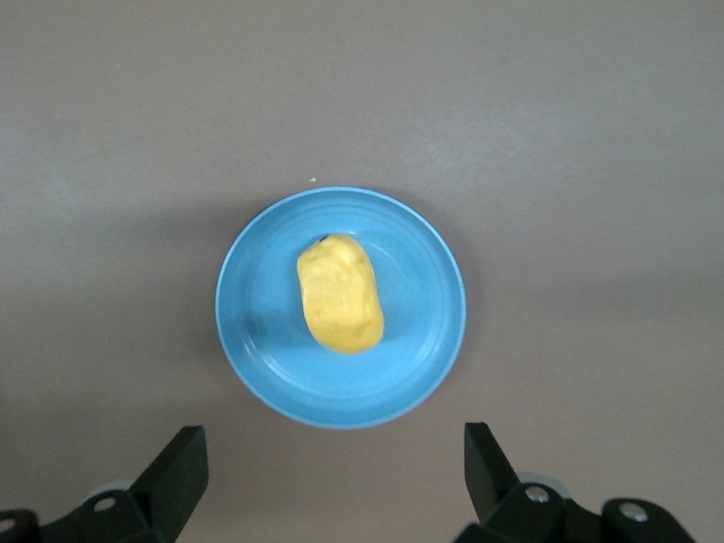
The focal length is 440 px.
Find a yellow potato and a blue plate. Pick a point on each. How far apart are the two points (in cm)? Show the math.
Yellow potato: pixel (343, 311), depth: about 31.9 cm
Blue plate: pixel (320, 387), depth: about 36.9 cm
Offset in the image plane: about 7.2 cm
Depth offset = 36.9 - 31.9 = 5.0 cm
Straight-line distance = sqrt(offset in the image plane^2 + depth offset^2) = sqrt(7.2^2 + 5.0^2) = 8.8 cm
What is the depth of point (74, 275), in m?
0.370
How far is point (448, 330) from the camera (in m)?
0.352
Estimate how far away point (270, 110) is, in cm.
33.9
